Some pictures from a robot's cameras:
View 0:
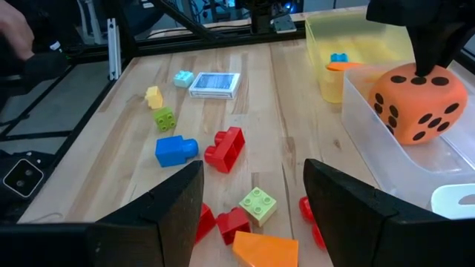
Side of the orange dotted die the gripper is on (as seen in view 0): left
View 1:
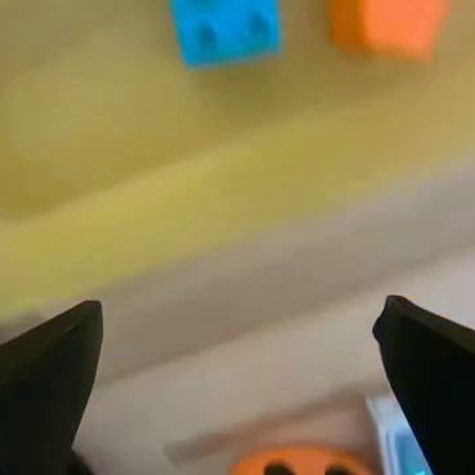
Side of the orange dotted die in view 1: right.
